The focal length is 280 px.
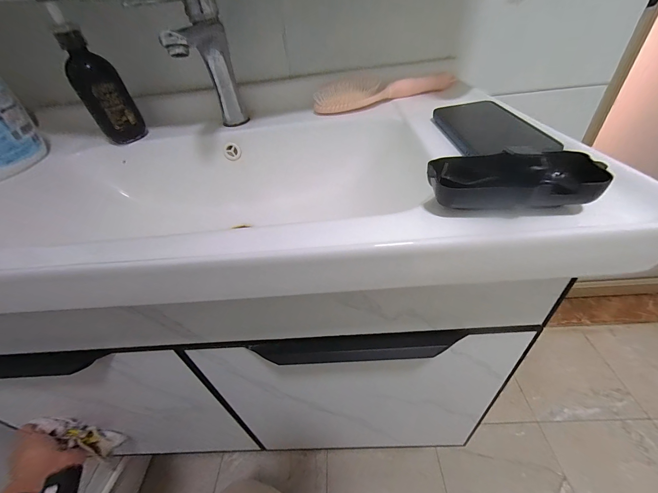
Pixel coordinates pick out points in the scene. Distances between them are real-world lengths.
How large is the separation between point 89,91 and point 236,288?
45.1cm

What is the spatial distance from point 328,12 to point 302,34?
62 mm

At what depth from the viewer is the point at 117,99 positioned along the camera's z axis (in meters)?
0.45

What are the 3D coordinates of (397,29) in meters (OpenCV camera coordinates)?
(0.144, -0.453, 0.582)

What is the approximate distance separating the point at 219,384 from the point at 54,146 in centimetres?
50.3

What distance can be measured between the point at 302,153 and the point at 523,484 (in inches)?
35.63

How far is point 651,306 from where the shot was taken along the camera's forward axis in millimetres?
966

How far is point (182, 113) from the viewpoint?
1.834ft

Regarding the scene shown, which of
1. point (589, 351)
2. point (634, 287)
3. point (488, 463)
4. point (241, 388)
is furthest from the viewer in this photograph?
point (634, 287)

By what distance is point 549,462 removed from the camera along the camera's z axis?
2.279 feet

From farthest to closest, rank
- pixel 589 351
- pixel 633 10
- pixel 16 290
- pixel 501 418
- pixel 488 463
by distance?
1. pixel 589 351
2. pixel 501 418
3. pixel 488 463
4. pixel 633 10
5. pixel 16 290

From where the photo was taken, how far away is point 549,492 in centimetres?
64.7

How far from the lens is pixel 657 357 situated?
2.831 ft

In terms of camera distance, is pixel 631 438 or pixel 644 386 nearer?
pixel 631 438

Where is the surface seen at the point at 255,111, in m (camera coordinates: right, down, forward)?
(-0.136, -0.250, 0.515)

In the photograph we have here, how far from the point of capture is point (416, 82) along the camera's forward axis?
18.40 inches

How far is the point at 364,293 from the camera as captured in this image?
25.2 cm

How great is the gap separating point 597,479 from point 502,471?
212 mm

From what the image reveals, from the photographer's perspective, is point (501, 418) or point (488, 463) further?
point (501, 418)

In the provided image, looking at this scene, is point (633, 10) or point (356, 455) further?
point (356, 455)

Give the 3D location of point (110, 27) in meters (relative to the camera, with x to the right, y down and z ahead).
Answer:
(-0.345, -0.346, 0.441)

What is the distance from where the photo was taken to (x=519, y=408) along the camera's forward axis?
778 millimetres

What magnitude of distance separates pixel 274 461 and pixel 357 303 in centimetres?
74.2
